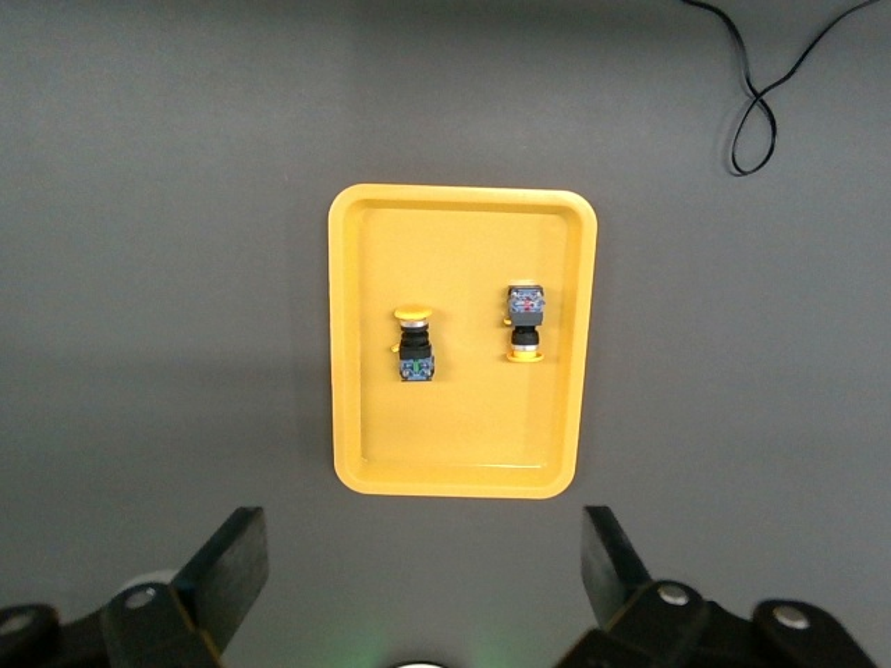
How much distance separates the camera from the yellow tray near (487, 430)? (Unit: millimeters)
approximately 612 millimeters

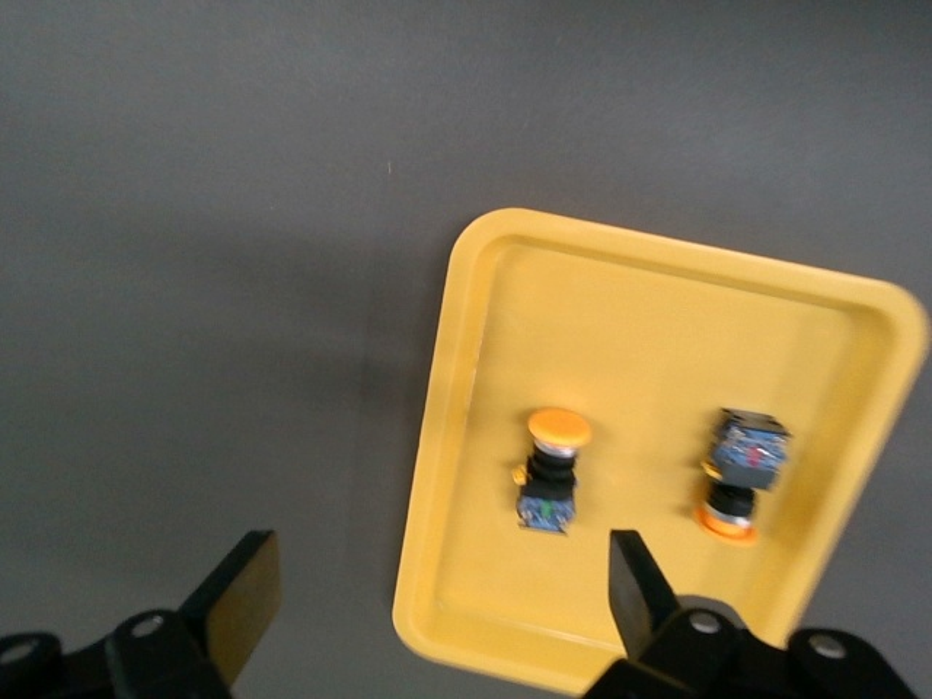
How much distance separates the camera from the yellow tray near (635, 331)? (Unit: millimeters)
approximately 349 millimeters

